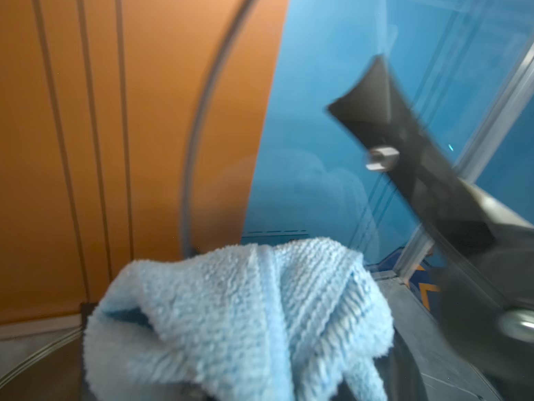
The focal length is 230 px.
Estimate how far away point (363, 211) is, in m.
0.61
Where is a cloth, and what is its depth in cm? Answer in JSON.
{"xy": [239, 320], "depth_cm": 5.9}
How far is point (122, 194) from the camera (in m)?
0.37
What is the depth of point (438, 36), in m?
0.44
